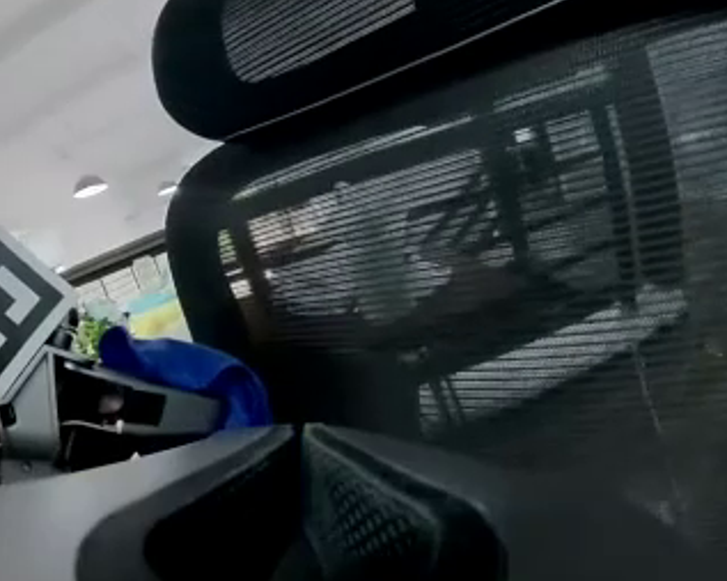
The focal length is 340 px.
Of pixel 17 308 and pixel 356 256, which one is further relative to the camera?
pixel 356 256

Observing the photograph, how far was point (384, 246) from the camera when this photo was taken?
19.4 centimetres

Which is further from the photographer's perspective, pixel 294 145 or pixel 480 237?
pixel 294 145

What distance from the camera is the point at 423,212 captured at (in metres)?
0.180

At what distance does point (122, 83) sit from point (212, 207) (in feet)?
16.194

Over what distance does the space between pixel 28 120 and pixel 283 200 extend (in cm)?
553.2

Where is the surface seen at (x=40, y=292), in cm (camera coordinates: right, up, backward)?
(-15.8, -0.5, -12.7)

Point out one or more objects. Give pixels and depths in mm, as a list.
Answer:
- cloth [175, 366]: 204 mm

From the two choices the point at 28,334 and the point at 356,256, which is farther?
the point at 356,256

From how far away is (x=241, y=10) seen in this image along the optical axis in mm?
175

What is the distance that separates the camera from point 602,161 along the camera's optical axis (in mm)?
136

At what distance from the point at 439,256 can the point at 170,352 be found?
0.179 m

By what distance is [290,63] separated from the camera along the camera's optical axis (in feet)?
0.585

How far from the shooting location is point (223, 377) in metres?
0.217

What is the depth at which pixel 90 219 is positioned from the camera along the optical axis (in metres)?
4.861

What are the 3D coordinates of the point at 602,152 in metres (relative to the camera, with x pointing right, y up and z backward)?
(0.106, 0.057, -0.134)

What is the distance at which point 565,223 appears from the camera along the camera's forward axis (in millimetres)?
153

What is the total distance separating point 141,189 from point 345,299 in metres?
6.554
